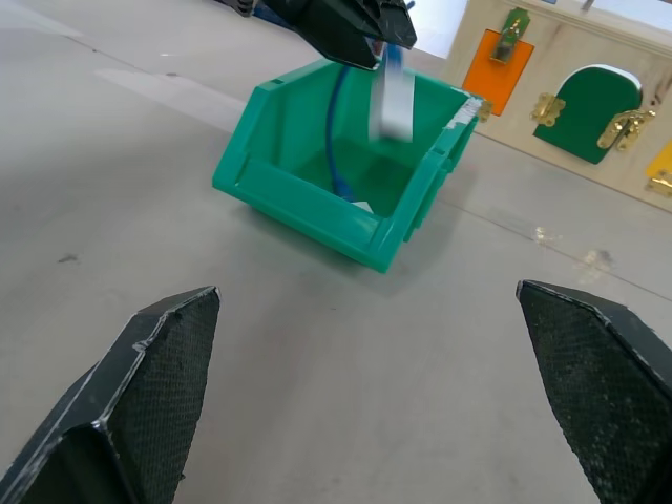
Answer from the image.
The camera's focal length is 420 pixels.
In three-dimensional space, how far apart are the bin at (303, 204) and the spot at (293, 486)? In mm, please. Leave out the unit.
142
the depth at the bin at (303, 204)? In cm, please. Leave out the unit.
23.8
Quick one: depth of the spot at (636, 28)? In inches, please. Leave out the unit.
16.2
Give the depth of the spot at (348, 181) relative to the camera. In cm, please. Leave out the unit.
33.2
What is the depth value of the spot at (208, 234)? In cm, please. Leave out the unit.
26.5
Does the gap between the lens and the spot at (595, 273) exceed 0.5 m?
no
